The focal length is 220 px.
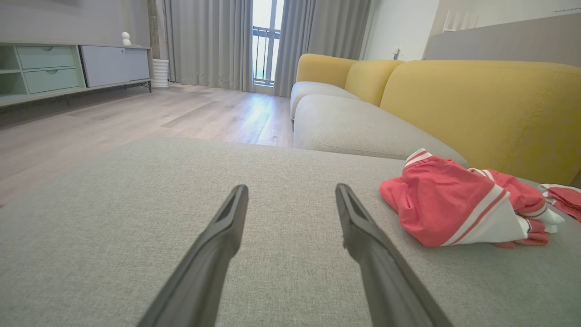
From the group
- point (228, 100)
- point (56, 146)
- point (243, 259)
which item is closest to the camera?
point (243, 259)

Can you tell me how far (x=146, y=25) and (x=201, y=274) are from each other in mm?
3824

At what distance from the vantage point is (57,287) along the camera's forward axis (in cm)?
16.4

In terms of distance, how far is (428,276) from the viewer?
0.213 metres

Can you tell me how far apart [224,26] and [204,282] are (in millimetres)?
4019

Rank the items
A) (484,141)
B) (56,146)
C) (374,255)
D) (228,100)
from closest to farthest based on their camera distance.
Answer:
1. (374,255)
2. (484,141)
3. (56,146)
4. (228,100)

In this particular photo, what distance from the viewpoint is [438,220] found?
0.225 m

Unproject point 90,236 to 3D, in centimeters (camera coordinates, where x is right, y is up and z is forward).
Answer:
(-19.6, -6.3, 20.9)

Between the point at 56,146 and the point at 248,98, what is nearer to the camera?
the point at 56,146

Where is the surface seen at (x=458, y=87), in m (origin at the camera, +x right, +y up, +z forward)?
(0.680, 0.345, 0.872)

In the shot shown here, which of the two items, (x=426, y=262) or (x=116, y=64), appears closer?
(x=426, y=262)

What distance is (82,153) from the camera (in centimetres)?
109.9

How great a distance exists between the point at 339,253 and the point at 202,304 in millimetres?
189

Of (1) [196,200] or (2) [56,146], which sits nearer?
(1) [196,200]

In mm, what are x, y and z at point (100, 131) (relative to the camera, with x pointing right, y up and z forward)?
(-1220, 267, 1386)

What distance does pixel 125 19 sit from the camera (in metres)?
2.441

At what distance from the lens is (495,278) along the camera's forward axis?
0.219m

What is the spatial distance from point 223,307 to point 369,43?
3.564 m

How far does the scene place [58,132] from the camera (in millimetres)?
1278

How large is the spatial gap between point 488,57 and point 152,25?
11.356ft

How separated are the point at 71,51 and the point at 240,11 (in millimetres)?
2365

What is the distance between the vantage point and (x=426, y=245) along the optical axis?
0.771 feet

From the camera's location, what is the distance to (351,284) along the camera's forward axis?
0.649 ft
